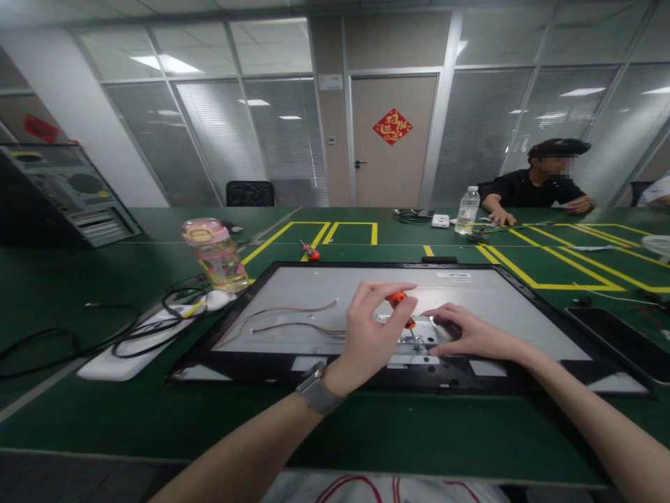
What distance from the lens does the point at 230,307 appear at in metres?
0.473

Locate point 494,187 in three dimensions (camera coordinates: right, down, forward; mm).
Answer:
(1063, -558, 1270)

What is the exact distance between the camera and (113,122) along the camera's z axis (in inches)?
107.96

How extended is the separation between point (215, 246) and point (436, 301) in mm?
500

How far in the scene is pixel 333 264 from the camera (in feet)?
1.987

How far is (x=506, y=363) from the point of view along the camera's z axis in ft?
0.913

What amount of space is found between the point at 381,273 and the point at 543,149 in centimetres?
144.5

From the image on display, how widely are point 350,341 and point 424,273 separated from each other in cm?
35.7

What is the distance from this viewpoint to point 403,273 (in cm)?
53.3

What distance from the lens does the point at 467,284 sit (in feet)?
1.539

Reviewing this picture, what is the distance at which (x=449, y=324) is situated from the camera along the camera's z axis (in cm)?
36.2

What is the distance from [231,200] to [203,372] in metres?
2.116

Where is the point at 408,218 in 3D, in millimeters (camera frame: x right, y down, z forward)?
(356, -209, 982)

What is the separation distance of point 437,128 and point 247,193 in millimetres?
2447

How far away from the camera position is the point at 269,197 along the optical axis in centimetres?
185.1

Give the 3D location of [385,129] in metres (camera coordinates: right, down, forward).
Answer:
(0.644, -2.024, 2.520)

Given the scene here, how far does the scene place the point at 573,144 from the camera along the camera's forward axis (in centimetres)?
94.6
